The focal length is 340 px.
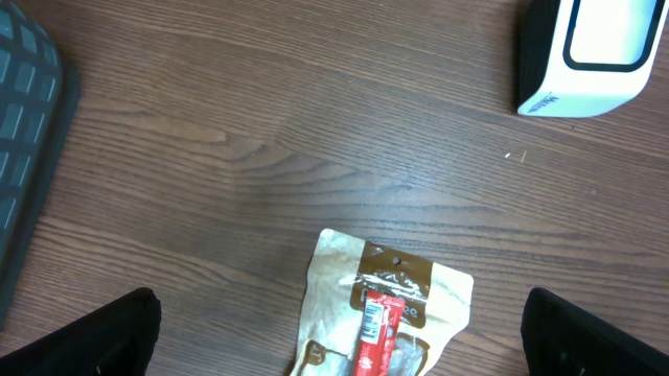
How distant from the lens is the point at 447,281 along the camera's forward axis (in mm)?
325

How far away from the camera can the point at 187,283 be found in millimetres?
326

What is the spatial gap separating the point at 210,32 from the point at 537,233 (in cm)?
38.2

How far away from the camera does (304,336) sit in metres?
0.32

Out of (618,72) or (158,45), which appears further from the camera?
(158,45)

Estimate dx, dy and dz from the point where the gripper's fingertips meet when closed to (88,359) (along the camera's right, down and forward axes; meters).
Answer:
(-0.049, 0.000, -0.028)

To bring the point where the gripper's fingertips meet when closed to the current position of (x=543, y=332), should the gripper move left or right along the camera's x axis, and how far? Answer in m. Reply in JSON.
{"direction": "right", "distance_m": 0.049}

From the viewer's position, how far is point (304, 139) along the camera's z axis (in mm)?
333

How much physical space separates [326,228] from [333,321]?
3.35 inches

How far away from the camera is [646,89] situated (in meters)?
0.34

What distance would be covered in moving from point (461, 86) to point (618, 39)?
0.404 feet

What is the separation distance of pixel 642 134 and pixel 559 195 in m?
0.11

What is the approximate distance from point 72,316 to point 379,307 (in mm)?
294

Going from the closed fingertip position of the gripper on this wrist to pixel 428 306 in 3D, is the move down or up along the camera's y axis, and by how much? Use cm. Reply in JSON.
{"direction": "down", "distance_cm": 7.4}

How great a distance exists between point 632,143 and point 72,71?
1.855 feet

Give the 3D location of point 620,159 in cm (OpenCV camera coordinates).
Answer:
(28.7, -3.0, 34.0)

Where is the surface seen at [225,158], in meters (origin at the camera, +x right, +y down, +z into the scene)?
(-0.109, -0.030, 0.331)

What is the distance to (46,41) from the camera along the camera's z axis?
28.9 cm

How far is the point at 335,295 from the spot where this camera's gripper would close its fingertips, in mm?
223

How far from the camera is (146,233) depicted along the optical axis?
0.33 meters

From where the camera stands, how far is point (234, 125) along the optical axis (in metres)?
0.33

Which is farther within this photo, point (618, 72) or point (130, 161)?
point (130, 161)

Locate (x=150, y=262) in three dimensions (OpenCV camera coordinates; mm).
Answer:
(-181, 71, 326)

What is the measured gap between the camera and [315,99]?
335 millimetres
